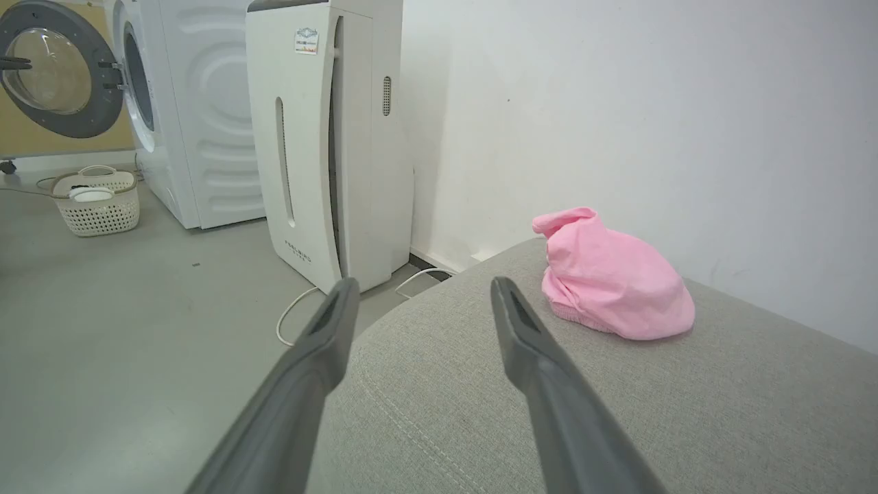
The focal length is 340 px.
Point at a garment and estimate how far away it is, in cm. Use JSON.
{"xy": [610, 280], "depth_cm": 33.5}
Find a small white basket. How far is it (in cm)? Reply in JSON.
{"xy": [100, 197], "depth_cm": 116.6}
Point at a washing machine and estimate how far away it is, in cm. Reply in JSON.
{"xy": [185, 109], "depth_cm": 112.7}
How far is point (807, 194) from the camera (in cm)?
51.2
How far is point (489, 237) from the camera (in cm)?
98.1
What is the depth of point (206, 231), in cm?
134.7
